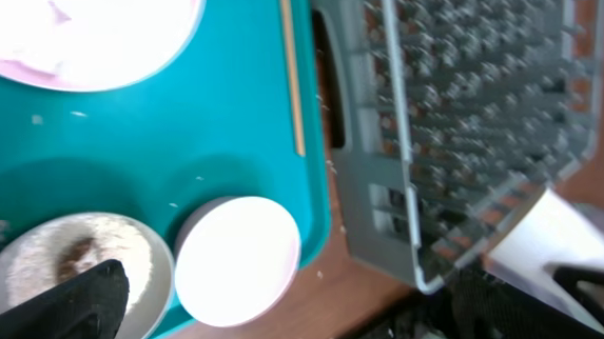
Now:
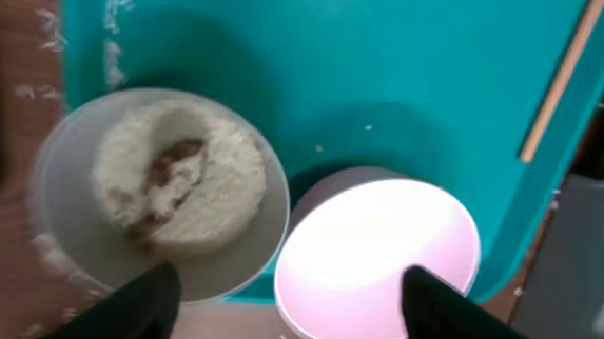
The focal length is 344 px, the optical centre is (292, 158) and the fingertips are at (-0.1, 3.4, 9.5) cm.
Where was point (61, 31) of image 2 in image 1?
out of view
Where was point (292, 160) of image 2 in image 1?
[159, 220]
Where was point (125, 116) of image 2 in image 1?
[21, 249]
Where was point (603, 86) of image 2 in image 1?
[314, 81]
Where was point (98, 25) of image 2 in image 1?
out of view
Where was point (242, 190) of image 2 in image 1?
[133, 256]
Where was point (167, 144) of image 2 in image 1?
[63, 253]
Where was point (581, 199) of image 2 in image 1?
[342, 162]
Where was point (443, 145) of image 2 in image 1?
[251, 167]
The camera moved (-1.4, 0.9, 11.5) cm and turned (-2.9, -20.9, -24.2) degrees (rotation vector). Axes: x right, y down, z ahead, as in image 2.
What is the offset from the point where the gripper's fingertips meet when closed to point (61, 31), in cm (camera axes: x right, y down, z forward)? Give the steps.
In image 1: out of view, so can't triangulate
Depth by eye ~ 16.4 cm
Right of the camera ~ -11.2 cm
Down from the camera ~ -6.2 cm
Offset = (right, down, depth) - fingertips = (-11.2, -6.2, 16.4) - (-0.1, 3.4, 9.5) = (-11.1, -9.6, 6.9) cm
If I closed now, would that point be between the fingertips? no
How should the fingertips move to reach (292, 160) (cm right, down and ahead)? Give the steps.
In image 1: (159, 220)
Lens distortion: small, but the point shifts too little to triangulate reliably
Depth by eye ~ 21.5 cm
Right of the camera = (x - centre x) * depth / focal length = (292 - 292) * 21.5 / 344 = 0.0 cm
Down from the camera = (y - centre y) * depth / focal length = (160 - 158) * 21.5 / 344 = 0.1 cm
Offset = (right, down, depth) - fingertips = (0.0, 0.1, 21.5) - (-0.1, 3.4, 9.5) = (0.1, -3.3, 12.0) cm
If I closed now, would that point be between the fingertips? no
